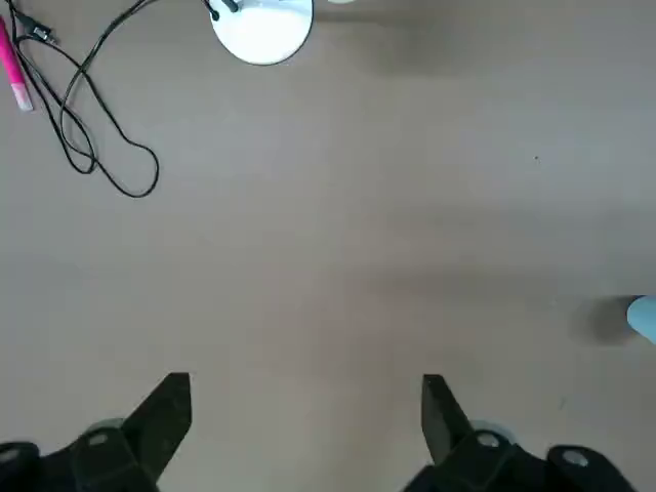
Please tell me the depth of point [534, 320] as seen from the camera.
about 61.8 centimeters
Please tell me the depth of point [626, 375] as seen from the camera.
about 63.1 centimeters
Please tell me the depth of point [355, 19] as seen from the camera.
about 54.4 centimeters
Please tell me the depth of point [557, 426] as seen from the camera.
about 65.0 centimeters
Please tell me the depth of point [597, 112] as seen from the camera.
about 55.9 centimeters
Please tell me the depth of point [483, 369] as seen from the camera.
about 63.4 centimeters
